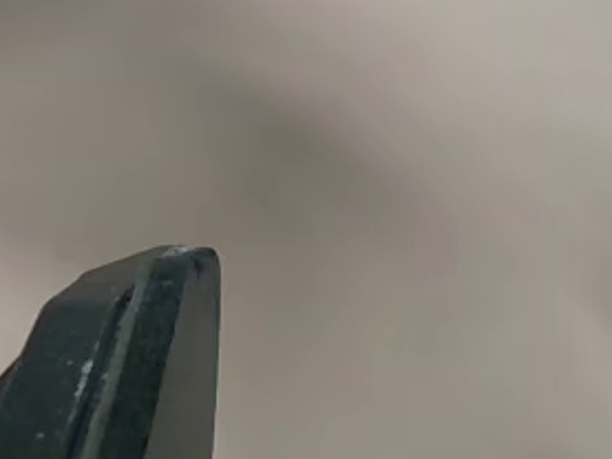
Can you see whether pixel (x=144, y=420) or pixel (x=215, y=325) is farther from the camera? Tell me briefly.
The more distant is pixel (x=215, y=325).

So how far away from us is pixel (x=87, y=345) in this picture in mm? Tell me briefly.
I'd estimate 71 mm.

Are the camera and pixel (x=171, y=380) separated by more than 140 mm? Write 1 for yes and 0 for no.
0

